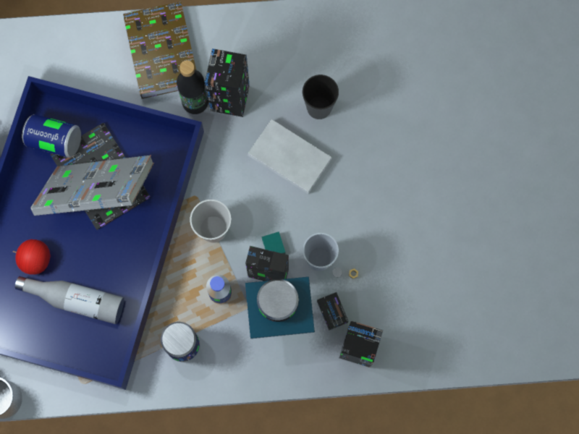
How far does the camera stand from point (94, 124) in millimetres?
2690

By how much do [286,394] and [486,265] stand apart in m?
0.524

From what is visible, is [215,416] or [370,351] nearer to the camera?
[370,351]

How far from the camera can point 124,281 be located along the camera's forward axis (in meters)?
2.613

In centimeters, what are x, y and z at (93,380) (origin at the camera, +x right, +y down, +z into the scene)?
(-42.3, 35.3, 256.8)

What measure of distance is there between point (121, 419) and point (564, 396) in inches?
49.83

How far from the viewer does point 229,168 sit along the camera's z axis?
8.766ft

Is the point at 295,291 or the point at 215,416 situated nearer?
the point at 295,291

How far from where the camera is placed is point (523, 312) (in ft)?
8.540

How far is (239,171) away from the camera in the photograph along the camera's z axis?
105.14 inches

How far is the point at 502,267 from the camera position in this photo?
262.5 cm

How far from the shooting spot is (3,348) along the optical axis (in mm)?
2581

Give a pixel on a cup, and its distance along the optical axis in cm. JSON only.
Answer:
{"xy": [210, 220], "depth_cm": 264.1}

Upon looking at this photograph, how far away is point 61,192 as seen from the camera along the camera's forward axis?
2.551 meters

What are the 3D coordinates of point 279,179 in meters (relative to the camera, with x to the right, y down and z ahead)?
(-0.023, -0.083, 2.666)

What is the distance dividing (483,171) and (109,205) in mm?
834

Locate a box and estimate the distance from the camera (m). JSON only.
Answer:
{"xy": [266, 264], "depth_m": 2.446}

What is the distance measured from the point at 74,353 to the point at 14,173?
428mm

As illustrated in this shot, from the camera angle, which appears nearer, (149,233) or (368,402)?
(149,233)
